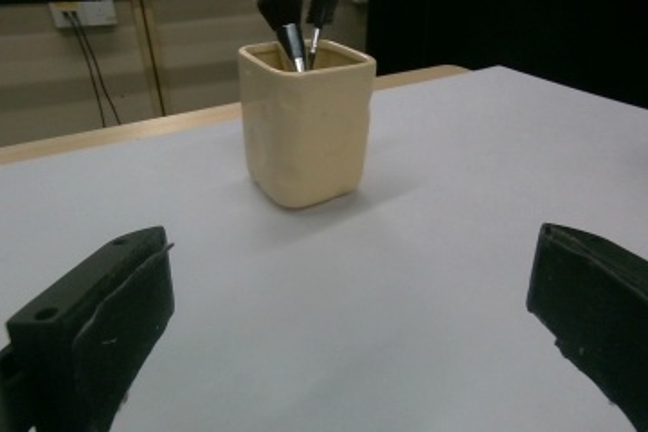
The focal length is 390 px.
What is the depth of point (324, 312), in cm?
23.0
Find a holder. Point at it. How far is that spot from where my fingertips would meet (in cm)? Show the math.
Where the fingertips would meet: pixel (345, 241), depth ≈ 11.4 cm
Holder: pixel (308, 123), depth ≈ 26.3 cm
Forward = object depth - fingertip depth = 26.3 - 11.4 = 14.9 cm
Right of the fingertips ≈ -1.2 cm
Down from the fingertips ≈ -7.0 cm
Straight-line distance = sqrt(forward^2 + right^2 + down^2) = sqrt(14.9^2 + (-1.2)^2 + (-7.0)^2) = 16.5 cm
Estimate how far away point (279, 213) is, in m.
0.309
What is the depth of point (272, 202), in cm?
31.9
